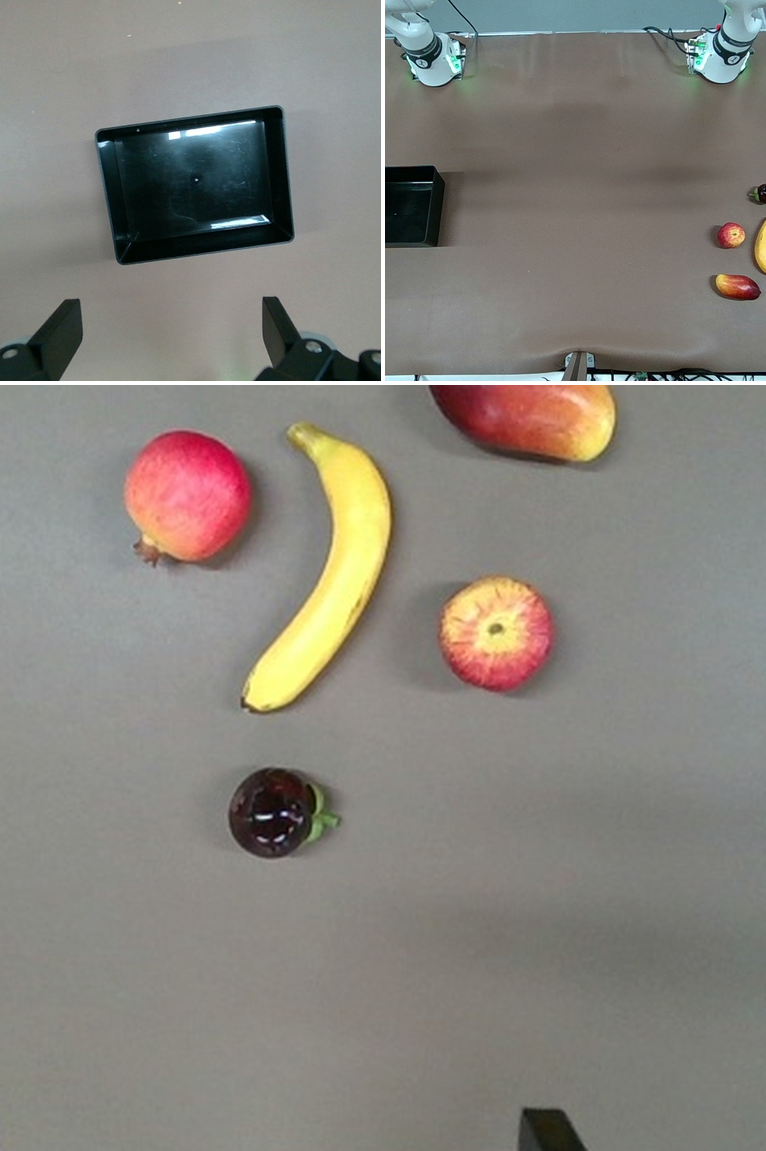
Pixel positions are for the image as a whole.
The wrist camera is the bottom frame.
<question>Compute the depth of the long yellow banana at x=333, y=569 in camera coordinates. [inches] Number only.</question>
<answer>22.9</answer>
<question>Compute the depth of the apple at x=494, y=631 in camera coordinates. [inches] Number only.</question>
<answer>22.0</answer>
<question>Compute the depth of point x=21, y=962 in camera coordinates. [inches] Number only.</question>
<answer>25.7</answer>
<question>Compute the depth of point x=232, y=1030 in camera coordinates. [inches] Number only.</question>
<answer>25.9</answer>
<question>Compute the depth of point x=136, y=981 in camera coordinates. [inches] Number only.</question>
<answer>25.8</answer>
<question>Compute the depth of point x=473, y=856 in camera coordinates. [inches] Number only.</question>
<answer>25.3</answer>
